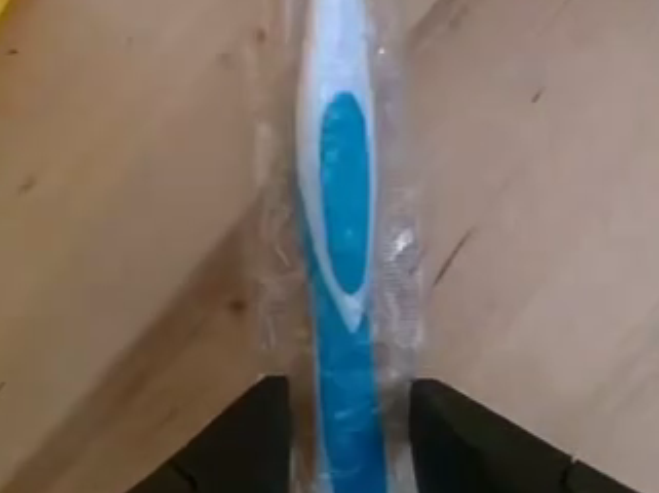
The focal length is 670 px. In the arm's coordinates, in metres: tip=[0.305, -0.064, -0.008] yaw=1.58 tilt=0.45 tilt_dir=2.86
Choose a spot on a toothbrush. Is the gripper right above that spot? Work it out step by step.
Toothbrush: pixel (335, 107)
Spot straight below the gripper: (354, 413)
Offset right in the picture: about -0.006 m
Offset up in the picture: about 0.047 m
Picture right, in the arm's axes = (cos(yaw), sin(yaw)) = (cos(1.58), sin(1.58)) = (-0.009, 1.000)
Picture up, in the arm's axes = (-sin(yaw), cos(yaw)) = (-1.000, -0.009)
Move = offset right * picture right + offset up * picture up = -0.006 * (-0.009, 1.000) + 0.047 * (-1.000, -0.009) = (-0.047, -0.006) m
Goal = tip + move = (0.305, -0.064) + (-0.047, -0.006) = (0.258, -0.070) m
Length of the move = sqrt((-0.047)^2 + (-0.006)^2) = 0.047 m
Lined up (within 0.02 m)? 0.047 >= 0.02, so no
